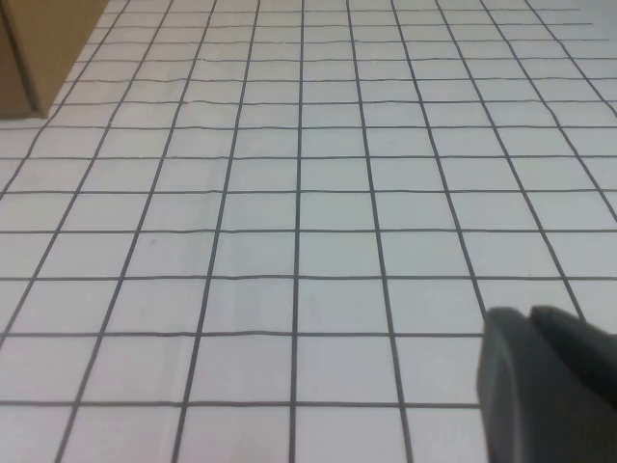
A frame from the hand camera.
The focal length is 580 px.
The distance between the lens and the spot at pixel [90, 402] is 26.1 cm.
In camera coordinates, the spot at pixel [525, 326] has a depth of 10.3 cm.
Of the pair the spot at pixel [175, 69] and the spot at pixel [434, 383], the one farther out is the spot at pixel [175, 69].
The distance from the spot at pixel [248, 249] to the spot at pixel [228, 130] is 13.6 cm.
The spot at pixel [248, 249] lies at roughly 33.6 cm from the camera.
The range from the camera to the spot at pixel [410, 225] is 35.0 cm.
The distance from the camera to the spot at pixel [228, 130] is 43.8 cm.
